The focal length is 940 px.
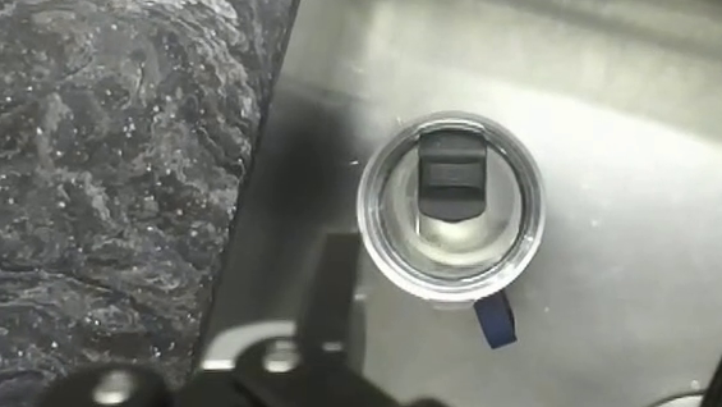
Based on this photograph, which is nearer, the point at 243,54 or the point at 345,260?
the point at 345,260

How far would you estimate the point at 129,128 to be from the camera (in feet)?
1.381

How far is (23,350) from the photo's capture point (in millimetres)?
434

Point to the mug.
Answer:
[453, 209]

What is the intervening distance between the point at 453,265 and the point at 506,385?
13.0 cm

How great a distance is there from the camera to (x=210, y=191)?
0.415 meters

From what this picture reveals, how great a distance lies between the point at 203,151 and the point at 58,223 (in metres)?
0.073

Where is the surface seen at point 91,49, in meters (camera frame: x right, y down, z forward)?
(-0.117, -0.068, 0.422)

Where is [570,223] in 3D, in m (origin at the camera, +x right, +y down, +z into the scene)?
(0.120, 0.011, 0.529)

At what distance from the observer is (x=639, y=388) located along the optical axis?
526 millimetres

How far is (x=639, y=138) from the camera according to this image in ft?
1.701

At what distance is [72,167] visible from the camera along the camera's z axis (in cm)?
42.7

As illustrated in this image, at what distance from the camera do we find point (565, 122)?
1.726ft

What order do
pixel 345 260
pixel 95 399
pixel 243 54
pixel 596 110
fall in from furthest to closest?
1. pixel 596 110
2. pixel 243 54
3. pixel 345 260
4. pixel 95 399

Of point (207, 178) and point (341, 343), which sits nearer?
point (341, 343)

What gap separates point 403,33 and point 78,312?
0.236 metres

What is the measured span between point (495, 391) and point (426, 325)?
0.179ft

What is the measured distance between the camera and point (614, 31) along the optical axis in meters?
0.518
